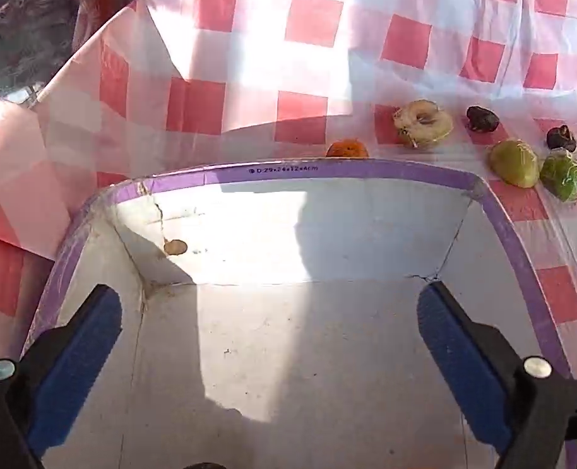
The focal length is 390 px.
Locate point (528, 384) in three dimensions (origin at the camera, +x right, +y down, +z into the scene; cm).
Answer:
(5.1, 3.4, 6.7)

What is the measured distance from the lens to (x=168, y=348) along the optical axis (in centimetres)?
28.1

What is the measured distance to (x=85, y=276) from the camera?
0.696ft

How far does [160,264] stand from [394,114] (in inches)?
11.11

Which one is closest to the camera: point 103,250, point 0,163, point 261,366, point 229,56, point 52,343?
point 52,343

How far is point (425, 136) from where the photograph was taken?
0.37m

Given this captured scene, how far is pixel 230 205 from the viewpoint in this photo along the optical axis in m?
0.25

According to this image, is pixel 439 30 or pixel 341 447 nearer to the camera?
pixel 341 447

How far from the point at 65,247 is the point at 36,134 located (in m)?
0.07

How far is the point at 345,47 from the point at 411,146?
0.13m

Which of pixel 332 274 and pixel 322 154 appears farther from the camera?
pixel 322 154

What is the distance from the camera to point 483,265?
219mm

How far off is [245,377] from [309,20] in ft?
1.14

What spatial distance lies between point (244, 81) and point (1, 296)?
1.028ft

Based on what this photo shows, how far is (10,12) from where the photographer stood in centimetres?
105.0

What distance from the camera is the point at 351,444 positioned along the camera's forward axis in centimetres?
23.6

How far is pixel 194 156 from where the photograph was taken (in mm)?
376

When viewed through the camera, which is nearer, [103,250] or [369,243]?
[103,250]

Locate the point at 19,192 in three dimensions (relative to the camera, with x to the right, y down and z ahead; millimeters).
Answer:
(-141, -18, 169)

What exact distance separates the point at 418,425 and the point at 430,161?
0.872 ft

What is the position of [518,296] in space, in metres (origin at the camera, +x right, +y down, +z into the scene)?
(0.123, 0.037, 0.182)

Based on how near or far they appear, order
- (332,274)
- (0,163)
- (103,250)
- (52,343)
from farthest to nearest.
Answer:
(332,274)
(103,250)
(0,163)
(52,343)

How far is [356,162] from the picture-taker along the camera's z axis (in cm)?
22.6
